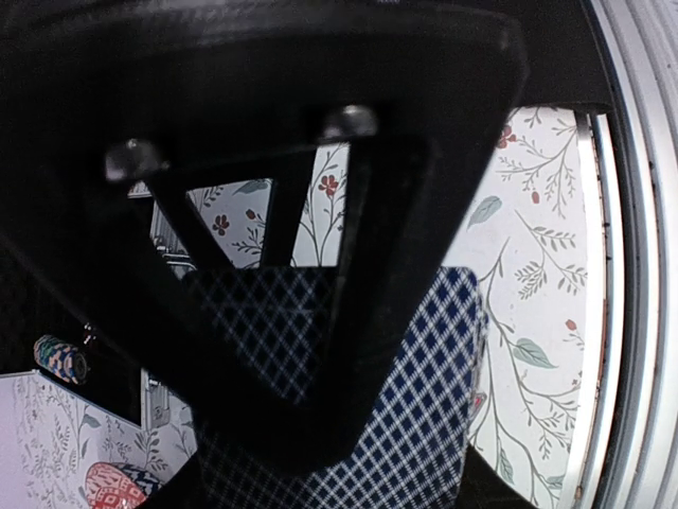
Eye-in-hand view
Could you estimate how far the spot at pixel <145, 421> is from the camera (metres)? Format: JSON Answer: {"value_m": 0.248}
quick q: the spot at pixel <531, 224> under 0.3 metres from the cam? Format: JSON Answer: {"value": true}
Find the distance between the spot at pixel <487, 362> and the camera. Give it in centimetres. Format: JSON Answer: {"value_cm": 21.1}
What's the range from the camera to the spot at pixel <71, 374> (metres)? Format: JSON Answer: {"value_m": 0.277}
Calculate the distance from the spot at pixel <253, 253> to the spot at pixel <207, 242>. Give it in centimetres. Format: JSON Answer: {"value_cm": 14.9}
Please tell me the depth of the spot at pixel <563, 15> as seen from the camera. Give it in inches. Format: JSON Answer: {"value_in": 8.3}
